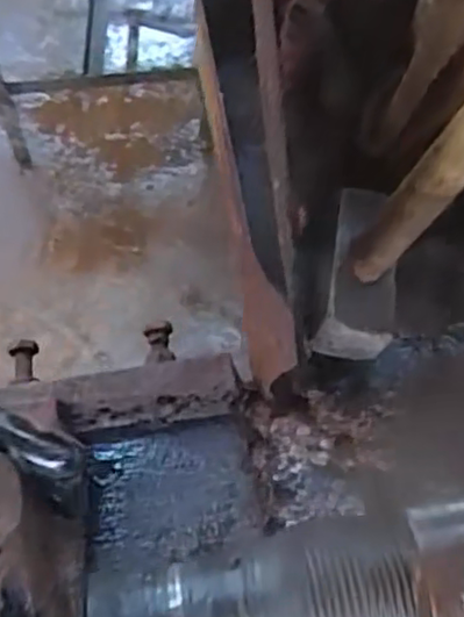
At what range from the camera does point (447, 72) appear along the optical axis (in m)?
0.421

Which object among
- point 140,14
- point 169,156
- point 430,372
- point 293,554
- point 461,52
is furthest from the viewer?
point 140,14

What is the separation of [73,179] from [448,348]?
3.630 feet

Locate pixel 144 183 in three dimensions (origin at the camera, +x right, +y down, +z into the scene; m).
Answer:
(-0.163, -0.235, 1.415)

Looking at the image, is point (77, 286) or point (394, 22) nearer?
point (394, 22)

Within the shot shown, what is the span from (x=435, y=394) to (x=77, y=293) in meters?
0.970

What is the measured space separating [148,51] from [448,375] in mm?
1212

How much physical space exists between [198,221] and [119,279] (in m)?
0.174

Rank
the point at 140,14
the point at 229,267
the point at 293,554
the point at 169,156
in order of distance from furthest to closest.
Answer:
the point at 140,14
the point at 169,156
the point at 229,267
the point at 293,554

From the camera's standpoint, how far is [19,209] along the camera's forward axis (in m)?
1.399

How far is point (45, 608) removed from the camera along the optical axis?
0.272 m

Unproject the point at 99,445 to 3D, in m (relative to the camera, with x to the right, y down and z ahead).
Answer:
(-0.077, 0.080, 0.433)

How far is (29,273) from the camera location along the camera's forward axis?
1.361 meters

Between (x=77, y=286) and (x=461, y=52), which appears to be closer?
(x=461, y=52)

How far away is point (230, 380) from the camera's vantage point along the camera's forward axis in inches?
17.07

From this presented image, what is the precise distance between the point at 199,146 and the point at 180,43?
24.2 centimetres

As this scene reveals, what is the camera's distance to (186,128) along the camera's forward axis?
1.436m

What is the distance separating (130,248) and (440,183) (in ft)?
3.378

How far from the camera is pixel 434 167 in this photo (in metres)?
0.344

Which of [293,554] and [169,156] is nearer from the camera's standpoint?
[293,554]

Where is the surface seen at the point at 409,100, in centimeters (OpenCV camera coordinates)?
(10.3, -12.0, 43.3)

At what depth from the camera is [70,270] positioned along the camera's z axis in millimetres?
1350

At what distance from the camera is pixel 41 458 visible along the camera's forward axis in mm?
275
